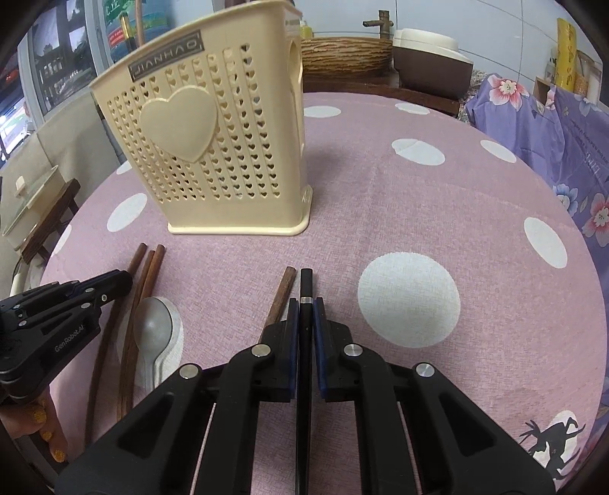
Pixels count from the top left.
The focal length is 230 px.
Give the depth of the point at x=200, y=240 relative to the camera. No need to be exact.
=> It's about 18 cm away.
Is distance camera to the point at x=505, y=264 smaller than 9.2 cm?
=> No
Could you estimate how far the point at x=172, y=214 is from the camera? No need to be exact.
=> It's roughly 18 cm from the lens.
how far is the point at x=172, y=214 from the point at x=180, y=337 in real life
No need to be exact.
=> About 10 cm.
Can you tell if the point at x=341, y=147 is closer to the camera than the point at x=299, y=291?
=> No
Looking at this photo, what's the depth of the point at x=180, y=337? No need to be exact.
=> Looks like 13 cm.
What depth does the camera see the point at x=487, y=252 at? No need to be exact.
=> The point at x=487, y=252 sits about 15 cm away.
